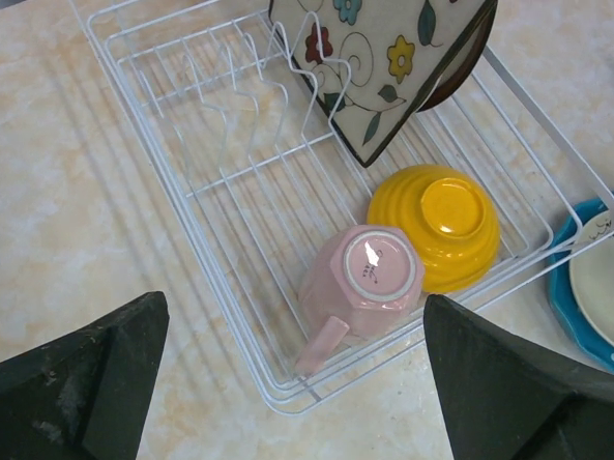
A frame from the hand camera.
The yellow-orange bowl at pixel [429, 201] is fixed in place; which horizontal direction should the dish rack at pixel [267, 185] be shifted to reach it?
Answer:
Right
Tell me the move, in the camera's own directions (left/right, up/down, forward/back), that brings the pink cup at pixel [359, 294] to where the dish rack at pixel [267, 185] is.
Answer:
0.068m left; 0.092m up; 0.168m forward
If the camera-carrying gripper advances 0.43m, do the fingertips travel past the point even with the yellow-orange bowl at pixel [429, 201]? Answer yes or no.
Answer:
Yes
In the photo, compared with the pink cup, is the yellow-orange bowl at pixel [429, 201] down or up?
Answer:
Up
